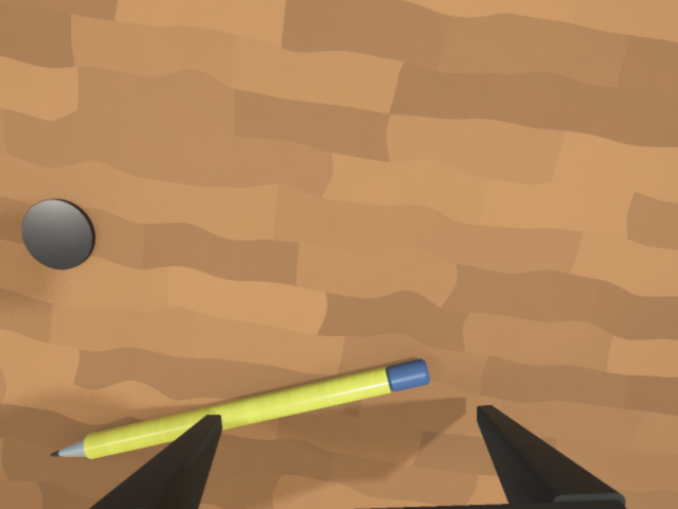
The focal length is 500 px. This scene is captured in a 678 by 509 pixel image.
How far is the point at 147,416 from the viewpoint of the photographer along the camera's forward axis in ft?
0.528

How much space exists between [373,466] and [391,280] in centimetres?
6.3

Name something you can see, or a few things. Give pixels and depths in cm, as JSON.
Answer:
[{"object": "pen", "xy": [253, 409], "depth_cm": 15.1}, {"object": "coin", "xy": [58, 233], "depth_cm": 14.6}]

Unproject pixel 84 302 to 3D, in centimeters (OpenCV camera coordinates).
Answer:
(-7.8, 1.5, 15.3)

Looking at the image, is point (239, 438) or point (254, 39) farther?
point (239, 438)

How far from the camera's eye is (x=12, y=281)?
0.152 meters

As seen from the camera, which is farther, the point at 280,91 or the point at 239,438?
the point at 239,438

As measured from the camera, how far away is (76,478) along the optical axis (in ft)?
0.548

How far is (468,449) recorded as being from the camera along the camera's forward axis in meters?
0.161

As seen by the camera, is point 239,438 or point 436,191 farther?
point 239,438

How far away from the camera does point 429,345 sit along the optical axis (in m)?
0.153

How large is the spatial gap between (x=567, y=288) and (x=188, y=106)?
0.121 metres

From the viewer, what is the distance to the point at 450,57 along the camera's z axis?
134 millimetres

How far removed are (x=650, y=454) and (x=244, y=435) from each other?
130 millimetres

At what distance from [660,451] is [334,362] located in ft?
0.354

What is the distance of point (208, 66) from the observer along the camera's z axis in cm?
13.6

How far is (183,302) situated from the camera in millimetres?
152

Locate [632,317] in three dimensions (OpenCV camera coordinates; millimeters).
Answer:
(88, 19, 149)
